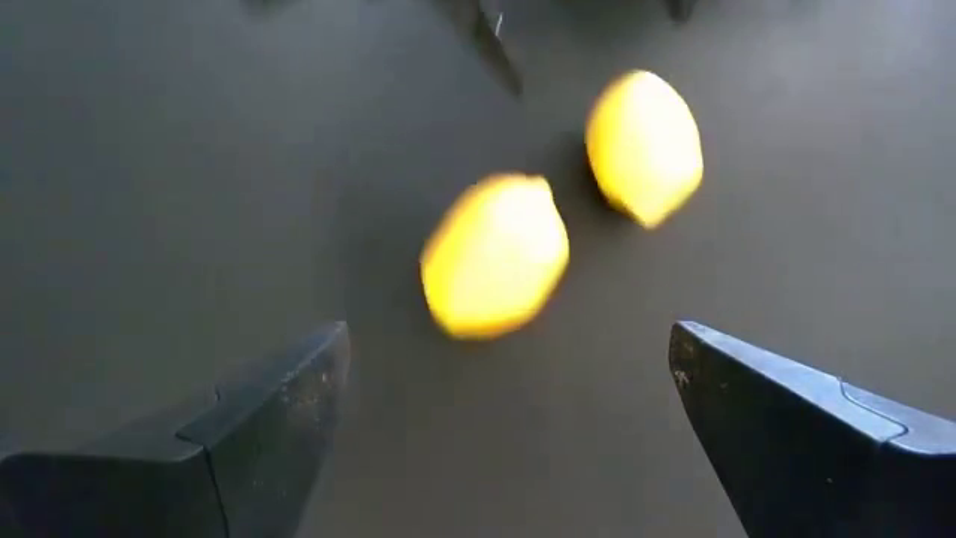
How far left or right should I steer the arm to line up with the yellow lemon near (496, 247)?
Left 0.2 cm.

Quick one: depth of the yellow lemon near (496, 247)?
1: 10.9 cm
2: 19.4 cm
2

